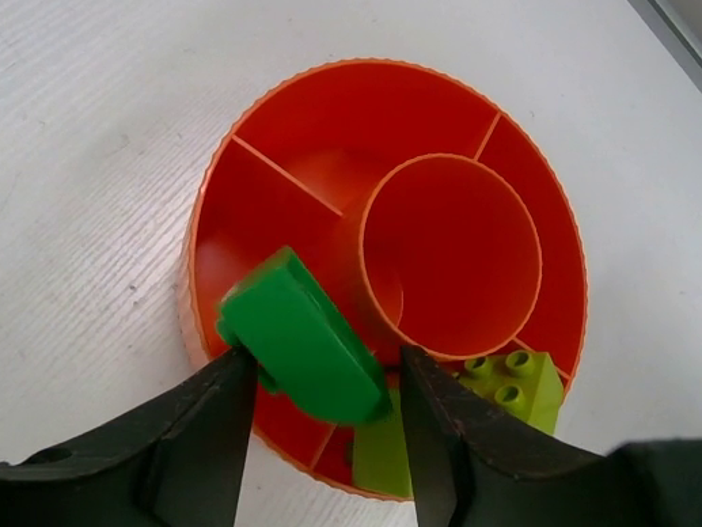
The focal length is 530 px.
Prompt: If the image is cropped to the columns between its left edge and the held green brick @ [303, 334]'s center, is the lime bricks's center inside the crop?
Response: No

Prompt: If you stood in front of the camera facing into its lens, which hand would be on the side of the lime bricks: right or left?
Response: Left

